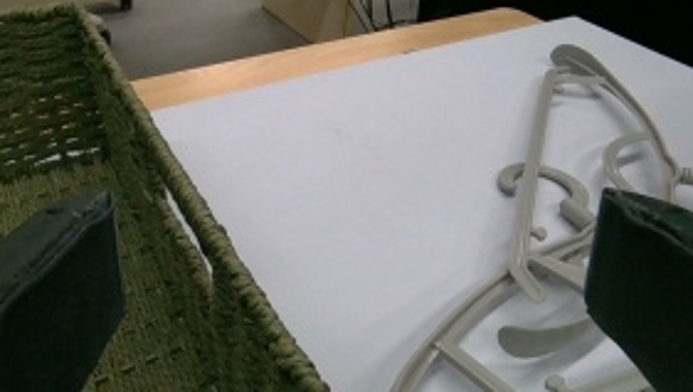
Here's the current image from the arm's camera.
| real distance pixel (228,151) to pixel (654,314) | 35.9 cm |
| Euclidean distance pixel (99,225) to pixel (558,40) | 66.9 cm |
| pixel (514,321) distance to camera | 32.0 cm |
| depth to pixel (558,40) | 65.3 cm |
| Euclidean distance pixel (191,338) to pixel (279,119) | 23.4 cm |
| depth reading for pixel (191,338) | 26.9 cm |
